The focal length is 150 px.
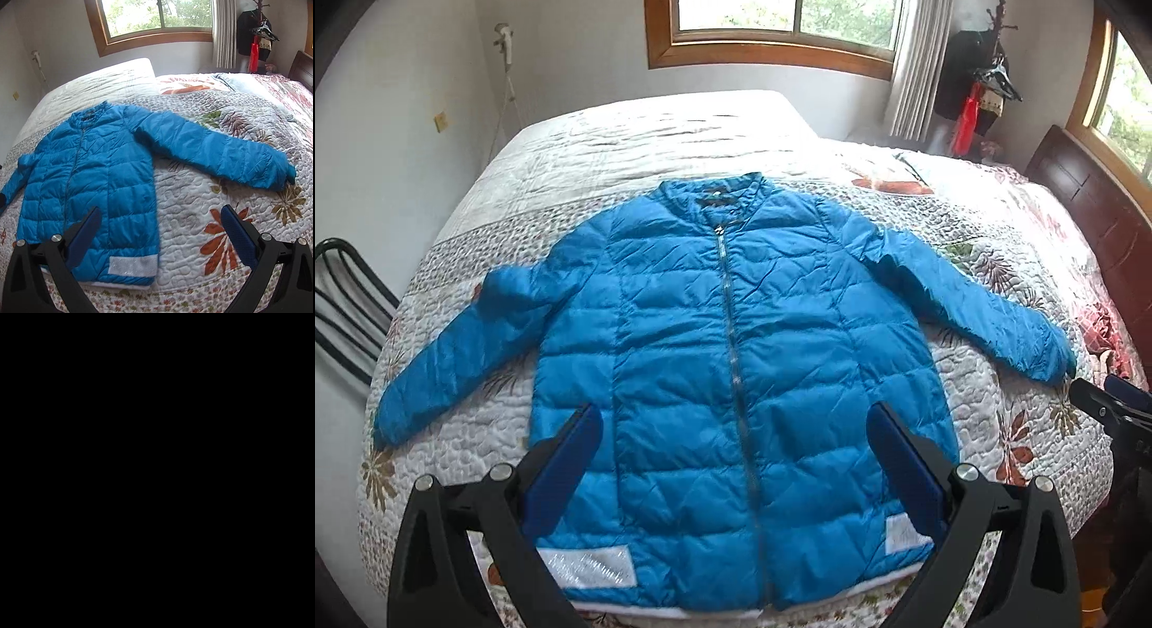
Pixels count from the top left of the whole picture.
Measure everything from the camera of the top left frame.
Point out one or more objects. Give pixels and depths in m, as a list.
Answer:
- floral quilt (209, 205): 0.296 m

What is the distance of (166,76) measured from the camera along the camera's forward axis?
1297 millimetres

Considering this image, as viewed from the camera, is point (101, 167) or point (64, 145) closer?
point (101, 167)

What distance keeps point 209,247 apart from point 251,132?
0.361m

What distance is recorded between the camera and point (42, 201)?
326mm

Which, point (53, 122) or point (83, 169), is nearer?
point (83, 169)

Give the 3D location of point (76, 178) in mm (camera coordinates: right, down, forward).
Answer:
(-216, 56, 354)

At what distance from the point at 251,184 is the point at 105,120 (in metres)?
0.489

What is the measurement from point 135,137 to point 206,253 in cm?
34.0

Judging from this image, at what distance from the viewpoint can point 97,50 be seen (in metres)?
1.343

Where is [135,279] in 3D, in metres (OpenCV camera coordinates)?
(-0.042, 0.228, 0.205)

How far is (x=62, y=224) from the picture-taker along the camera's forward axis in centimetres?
28.3

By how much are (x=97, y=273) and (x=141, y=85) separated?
2.429 feet

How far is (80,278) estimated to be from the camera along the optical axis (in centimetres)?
20.3

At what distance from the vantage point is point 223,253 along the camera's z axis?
23.5cm

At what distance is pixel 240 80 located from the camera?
1.130m

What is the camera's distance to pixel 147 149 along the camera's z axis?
380mm

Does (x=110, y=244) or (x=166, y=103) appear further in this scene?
(x=166, y=103)
